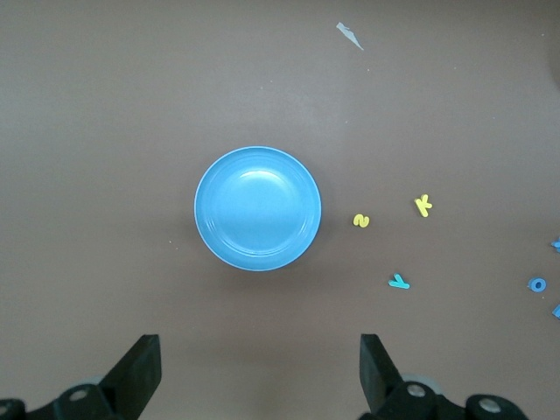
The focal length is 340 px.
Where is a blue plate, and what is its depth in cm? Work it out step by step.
Location: (257, 199)
Edge pixels: (194, 208), (320, 208)
Size in pixels = 320 - 194 = 126 px
Real size ~ 19.7 cm
Depth = focal length * real size / size in pixels = 340 * 19.7 / 126 = 53.2 cm
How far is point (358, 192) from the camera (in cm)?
55.2
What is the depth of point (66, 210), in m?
0.553
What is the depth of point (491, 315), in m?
0.588
